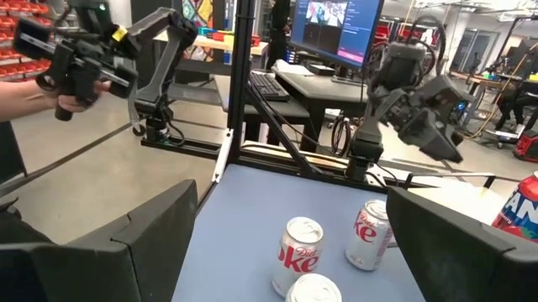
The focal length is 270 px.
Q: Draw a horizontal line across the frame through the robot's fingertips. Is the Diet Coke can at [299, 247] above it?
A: no
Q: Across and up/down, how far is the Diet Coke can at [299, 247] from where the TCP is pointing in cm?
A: right 2.7 centimeters; down 20.4 centimeters
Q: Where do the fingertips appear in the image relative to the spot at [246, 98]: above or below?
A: below
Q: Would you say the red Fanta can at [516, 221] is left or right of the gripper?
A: right
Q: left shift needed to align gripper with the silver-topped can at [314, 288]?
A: no
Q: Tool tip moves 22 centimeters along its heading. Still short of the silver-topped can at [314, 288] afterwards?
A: no
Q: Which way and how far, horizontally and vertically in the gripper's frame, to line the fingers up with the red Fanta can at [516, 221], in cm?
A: right 30.2 centimeters; down 14.8 centimeters
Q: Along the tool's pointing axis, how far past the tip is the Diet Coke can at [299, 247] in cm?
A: around 21.5 centimeters
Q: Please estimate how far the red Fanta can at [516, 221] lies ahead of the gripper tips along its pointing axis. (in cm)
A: around 19.8 centimeters
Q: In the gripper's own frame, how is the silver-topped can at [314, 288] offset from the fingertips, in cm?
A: right 3.8 centimeters; down 20.0 centimeters; forward 14.1 centimeters
